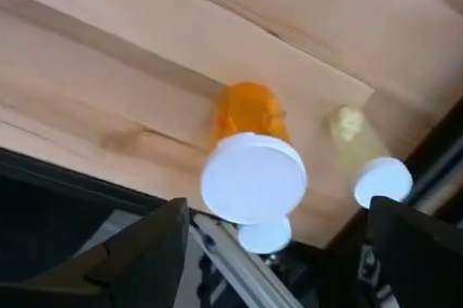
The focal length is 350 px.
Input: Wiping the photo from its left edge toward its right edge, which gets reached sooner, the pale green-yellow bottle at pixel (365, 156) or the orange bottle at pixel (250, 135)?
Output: The orange bottle.
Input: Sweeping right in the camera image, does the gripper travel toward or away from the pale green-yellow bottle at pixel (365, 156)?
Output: Toward.
